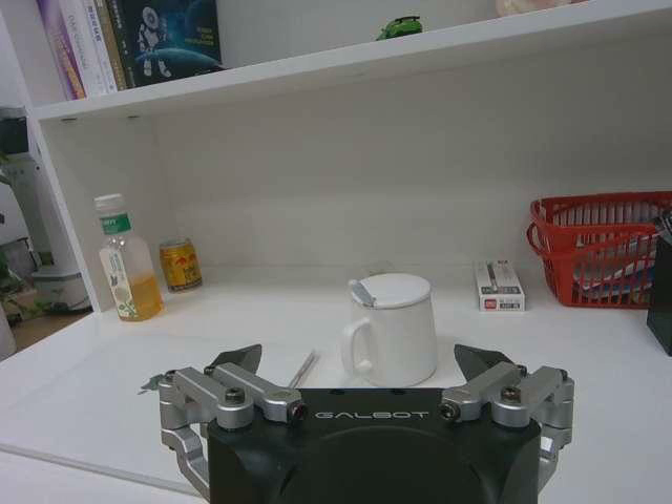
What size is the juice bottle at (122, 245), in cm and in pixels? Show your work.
Real span: about 20.2 cm
Edge pixels: (109, 195), (142, 320)
Span in the image = sqrt((142 - 109)^2 + (320 - 195)^2) = 129 px
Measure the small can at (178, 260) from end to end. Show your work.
Real span: about 9.4 cm
Edge pixels: (174, 240), (186, 289)
Span in the image = sqrt((186 - 174)^2 + (289 - 240)^2) = 50 px
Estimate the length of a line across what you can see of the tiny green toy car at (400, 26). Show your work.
Real span: about 4.4 cm
Edge pixels: (382, 30), (420, 23)
Span in the image = sqrt((420 - 382)^2 + (30 - 23)^2) = 39 px
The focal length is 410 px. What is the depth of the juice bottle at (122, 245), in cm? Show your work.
Distance from the camera = focal length * real span / span in the image = 410 * 20.2 / 129 = 64.2 cm
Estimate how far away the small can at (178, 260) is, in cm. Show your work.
Distance from the camera = focal length * real span / span in the image = 410 * 9.4 / 50 = 77.1 cm
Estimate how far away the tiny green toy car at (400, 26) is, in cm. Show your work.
Distance from the camera = focal length * real span / span in the image = 410 * 4.4 / 39 = 46.3 cm
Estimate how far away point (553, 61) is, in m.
0.588
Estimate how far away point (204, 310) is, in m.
0.679
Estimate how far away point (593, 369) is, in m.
0.414
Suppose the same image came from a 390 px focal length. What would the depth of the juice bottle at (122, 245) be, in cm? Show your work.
Distance from the camera = focal length * real span / span in the image = 390 * 20.2 / 129 = 61.1 cm
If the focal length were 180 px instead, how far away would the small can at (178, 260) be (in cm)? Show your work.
Distance from the camera = focal length * real span / span in the image = 180 * 9.4 / 50 = 33.8 cm
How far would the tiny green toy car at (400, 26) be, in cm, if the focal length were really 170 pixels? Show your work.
Distance from the camera = focal length * real span / span in the image = 170 * 4.4 / 39 = 19.2 cm
